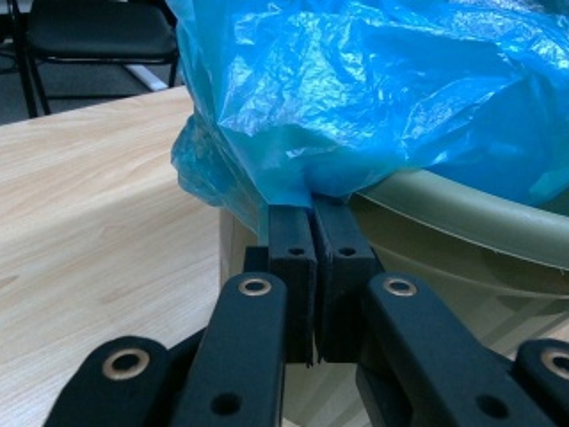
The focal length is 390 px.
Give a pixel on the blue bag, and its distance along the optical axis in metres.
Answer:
(425,88), 0.113 metres

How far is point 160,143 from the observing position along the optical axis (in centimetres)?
41.5

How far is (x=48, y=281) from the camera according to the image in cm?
26.6

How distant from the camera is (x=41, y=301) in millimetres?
254

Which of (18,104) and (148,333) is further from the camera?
(18,104)

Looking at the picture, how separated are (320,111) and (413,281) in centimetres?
5.0

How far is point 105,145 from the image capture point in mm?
393

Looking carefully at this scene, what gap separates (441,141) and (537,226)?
0.04 m

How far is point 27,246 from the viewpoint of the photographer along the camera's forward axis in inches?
11.14

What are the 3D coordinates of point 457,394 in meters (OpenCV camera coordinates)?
(0.022, 0.023, 0.050)

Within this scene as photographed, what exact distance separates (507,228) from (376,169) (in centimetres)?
3.3

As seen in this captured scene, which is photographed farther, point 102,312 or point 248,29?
point 102,312

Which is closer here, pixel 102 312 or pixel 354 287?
pixel 354 287

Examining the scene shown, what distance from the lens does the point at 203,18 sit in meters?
0.12

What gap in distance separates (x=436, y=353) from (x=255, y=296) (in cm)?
3.0

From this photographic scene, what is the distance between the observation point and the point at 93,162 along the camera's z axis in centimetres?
36.8

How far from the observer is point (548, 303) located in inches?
4.52

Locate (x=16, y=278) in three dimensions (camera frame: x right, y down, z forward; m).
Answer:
(-0.188, 0.046, 0.262)
